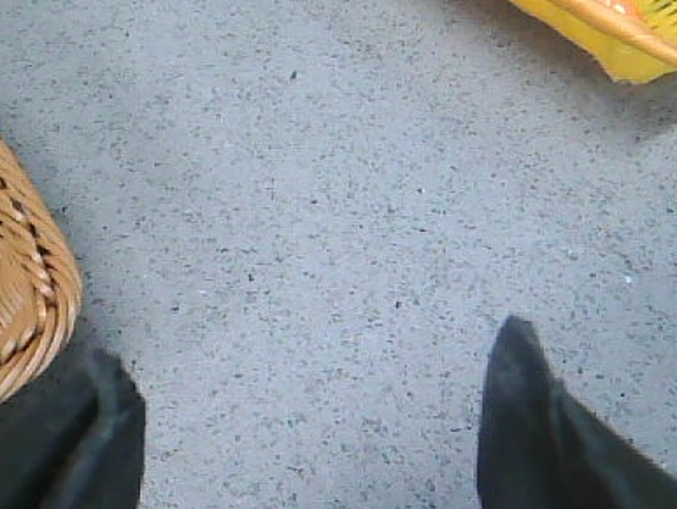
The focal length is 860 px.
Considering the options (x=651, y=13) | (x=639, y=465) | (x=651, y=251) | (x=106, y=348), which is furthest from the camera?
(x=651, y=13)

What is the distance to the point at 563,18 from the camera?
0.381 m

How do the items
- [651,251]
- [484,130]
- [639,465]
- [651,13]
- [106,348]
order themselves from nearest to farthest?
[639,465] → [106,348] → [651,251] → [484,130] → [651,13]

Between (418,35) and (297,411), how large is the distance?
0.688 feet

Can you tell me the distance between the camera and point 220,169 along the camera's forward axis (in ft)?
1.274

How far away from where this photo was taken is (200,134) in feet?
1.313

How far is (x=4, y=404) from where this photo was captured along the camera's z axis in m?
0.326

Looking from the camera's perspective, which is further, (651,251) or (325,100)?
(325,100)

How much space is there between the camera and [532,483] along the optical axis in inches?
4.01

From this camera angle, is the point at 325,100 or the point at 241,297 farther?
the point at 325,100

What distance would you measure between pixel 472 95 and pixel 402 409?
16.5 centimetres

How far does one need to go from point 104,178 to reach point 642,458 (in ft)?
1.083

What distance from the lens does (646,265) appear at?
0.360 metres

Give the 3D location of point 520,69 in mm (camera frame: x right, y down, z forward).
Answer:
(89, -91, 421)

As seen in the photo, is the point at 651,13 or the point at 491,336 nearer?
the point at 491,336

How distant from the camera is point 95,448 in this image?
0.312ft

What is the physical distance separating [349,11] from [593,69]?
0.414ft

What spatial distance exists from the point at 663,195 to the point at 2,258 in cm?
27.3

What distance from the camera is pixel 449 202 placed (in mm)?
378

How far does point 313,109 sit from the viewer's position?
408 millimetres

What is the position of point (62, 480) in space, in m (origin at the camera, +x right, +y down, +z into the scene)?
(-0.028, 0.023, 0.089)

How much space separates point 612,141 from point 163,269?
211 mm

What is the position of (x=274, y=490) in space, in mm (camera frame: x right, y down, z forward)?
(-23, 84, 308)
